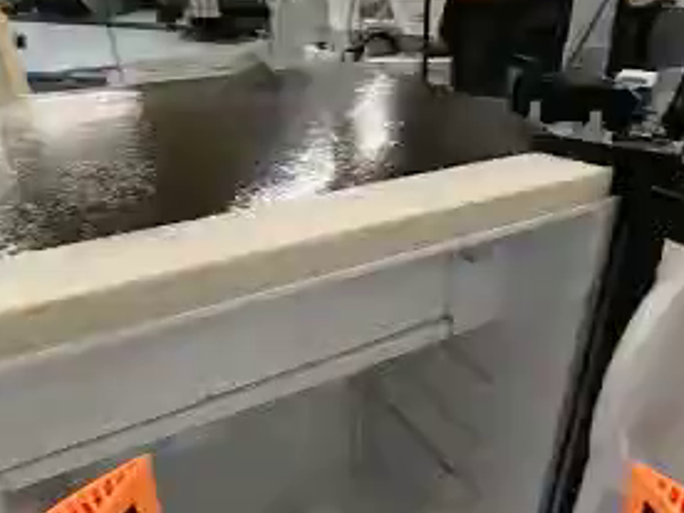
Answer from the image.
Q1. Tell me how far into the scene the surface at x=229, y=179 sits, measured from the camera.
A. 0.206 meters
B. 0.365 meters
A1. B

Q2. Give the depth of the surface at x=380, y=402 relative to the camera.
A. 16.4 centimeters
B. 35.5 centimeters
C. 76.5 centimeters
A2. C

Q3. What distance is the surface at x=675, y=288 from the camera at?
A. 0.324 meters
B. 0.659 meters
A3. A

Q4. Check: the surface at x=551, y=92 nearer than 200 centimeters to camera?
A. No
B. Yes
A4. B

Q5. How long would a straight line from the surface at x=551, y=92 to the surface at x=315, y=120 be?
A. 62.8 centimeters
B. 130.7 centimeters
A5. B

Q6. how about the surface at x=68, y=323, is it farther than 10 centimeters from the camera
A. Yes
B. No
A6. A

